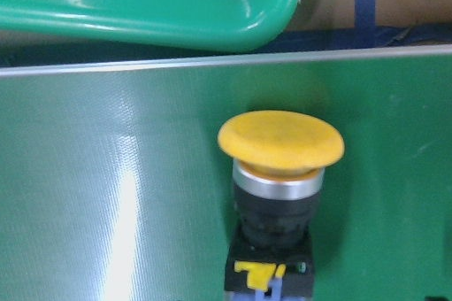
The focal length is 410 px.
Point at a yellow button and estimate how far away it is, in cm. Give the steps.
Position in the image: (285, 142)
Edges: (219, 134), (343, 151)
Size in the image = sqrt((343 - 219)^2 + (151 - 134)^2) = 125 px
True size: about 4.2 cm
Depth = focal length * true size / size in the image = 410 * 4.2 / 125 = 13.8 cm
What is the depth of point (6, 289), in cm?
17.1
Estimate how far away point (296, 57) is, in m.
0.139
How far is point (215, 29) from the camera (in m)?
0.178
